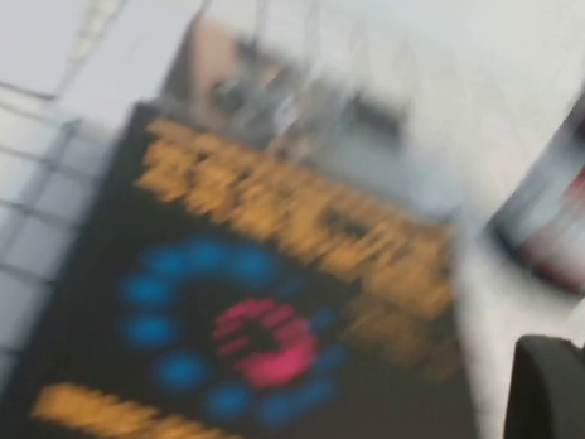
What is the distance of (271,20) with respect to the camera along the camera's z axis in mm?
674

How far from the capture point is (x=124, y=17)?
54.4cm

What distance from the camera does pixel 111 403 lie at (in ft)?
0.795

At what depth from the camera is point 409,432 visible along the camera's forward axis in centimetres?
29.4

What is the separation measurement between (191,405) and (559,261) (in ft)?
1.006

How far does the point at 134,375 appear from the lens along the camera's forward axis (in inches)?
10.01

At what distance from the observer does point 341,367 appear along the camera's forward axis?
0.995ft

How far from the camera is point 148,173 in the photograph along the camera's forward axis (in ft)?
1.129

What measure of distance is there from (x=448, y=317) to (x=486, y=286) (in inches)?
4.87

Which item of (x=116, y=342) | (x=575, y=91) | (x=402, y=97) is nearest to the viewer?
(x=116, y=342)

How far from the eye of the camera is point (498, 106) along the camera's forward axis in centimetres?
78.3

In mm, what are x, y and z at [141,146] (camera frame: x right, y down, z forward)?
(-71, -34, 358)

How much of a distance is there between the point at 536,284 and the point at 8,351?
0.334 m

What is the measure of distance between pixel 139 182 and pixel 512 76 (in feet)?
1.748

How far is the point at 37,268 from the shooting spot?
12.67 inches

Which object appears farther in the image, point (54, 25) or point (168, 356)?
point (54, 25)

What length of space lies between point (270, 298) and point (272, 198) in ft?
0.230

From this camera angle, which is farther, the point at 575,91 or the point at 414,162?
the point at 575,91

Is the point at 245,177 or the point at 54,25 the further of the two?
the point at 54,25

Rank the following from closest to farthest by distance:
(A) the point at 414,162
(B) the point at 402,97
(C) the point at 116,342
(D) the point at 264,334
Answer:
(C) the point at 116,342 < (D) the point at 264,334 < (A) the point at 414,162 < (B) the point at 402,97

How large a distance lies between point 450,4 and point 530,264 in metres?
0.333

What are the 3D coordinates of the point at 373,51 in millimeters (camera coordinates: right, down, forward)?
(78, -162, 737)

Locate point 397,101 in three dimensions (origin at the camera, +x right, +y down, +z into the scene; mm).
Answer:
(91, -102, 664)
